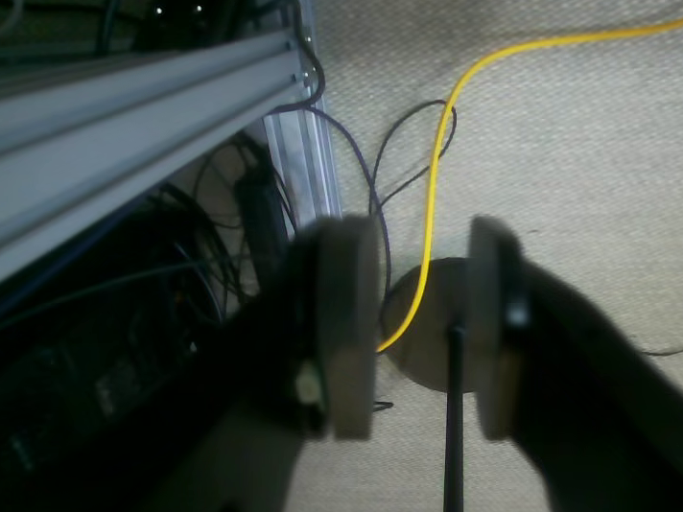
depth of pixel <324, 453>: 0.874 m
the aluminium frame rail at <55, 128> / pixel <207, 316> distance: 0.504 m
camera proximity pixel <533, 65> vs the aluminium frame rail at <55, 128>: the aluminium frame rail at <55, 128>
